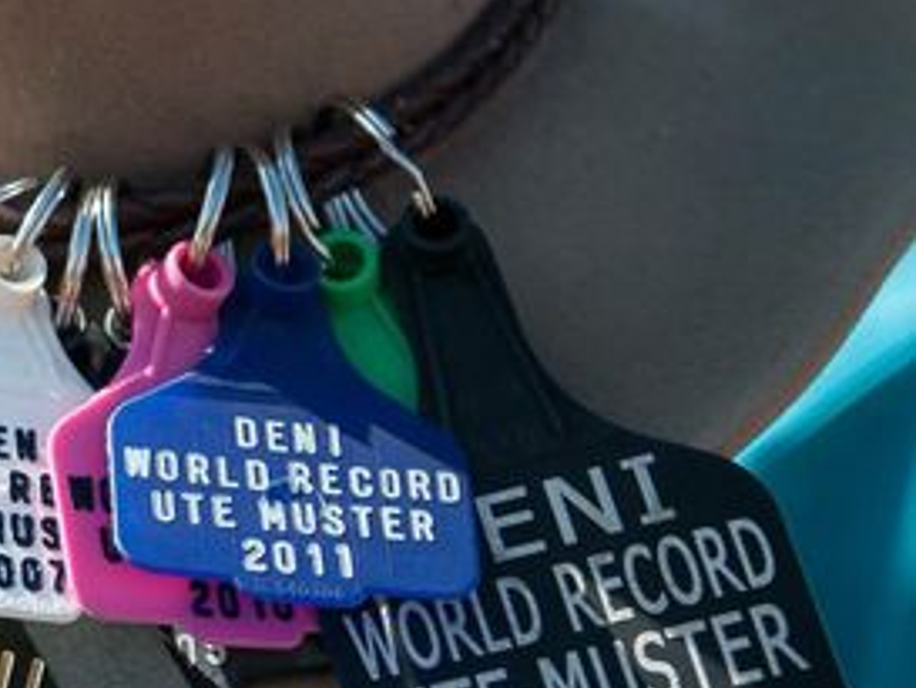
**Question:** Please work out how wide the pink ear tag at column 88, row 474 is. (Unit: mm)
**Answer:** 61

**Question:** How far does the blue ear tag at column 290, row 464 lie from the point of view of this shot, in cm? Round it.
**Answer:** 60

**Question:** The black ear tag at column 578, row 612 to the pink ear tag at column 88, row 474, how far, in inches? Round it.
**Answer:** 3

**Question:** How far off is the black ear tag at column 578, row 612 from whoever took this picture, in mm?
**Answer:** 601

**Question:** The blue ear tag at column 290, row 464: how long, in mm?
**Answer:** 63

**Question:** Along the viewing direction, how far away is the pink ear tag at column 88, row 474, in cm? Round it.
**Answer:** 60

